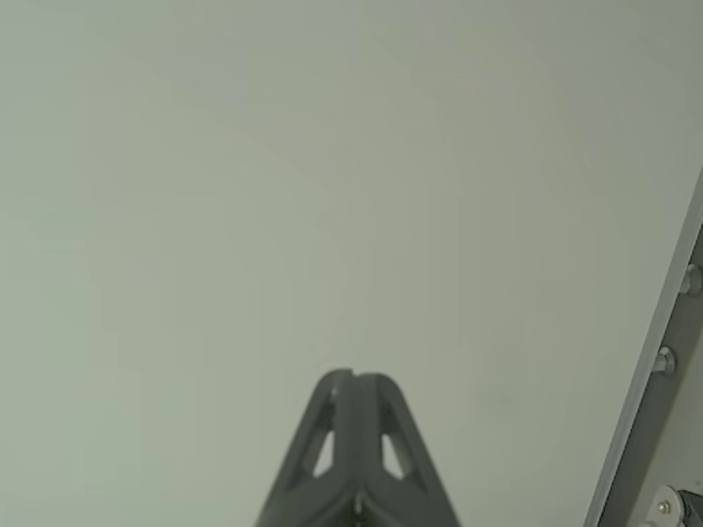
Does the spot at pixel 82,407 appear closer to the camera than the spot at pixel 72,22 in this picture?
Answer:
No.
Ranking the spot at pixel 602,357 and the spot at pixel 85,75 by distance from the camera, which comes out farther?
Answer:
The spot at pixel 602,357.
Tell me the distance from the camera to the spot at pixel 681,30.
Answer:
62.0 centimetres.
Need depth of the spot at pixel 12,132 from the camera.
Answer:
59.7 centimetres.
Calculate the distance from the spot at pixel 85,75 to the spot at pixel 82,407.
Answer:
36.2 centimetres.
